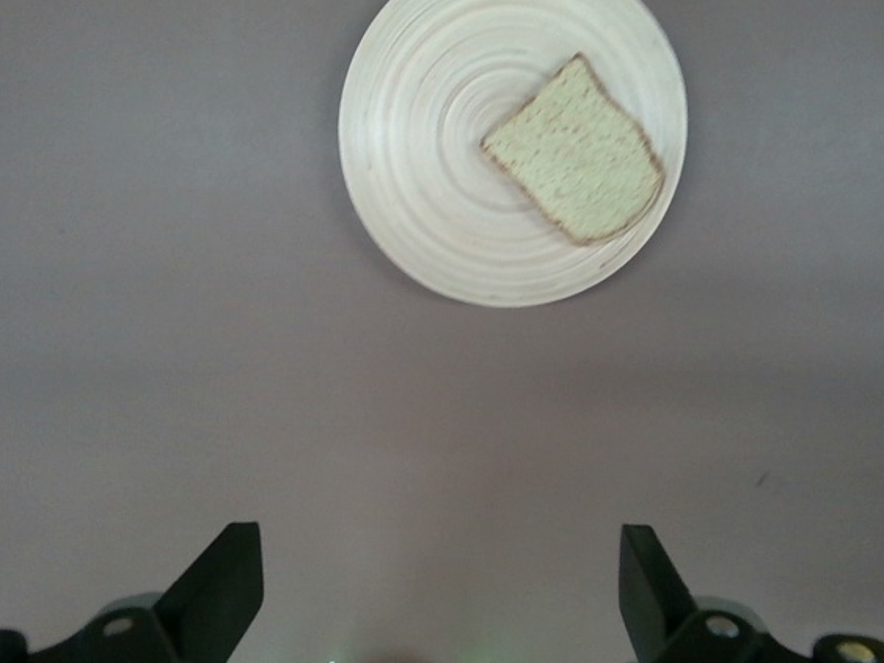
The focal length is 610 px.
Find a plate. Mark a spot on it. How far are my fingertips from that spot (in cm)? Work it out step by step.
Where the fingertips would meet: pixel (440, 560), depth ≈ 16.4 cm
Plate: pixel (476, 33), depth ≈ 53.4 cm
Forward = object depth − fingertip depth = 53.4 − 16.4 = 37.0 cm
Right of the fingertips ≈ 0.8 cm
Down from the fingertips ≈ -32.4 cm
Total distance = √(forward² + right² + down²) = √(37.0² + 0.8² + (-32.4)²) = 49.2 cm
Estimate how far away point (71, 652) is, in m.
0.102
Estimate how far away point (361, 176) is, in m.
0.551
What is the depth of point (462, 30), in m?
0.532
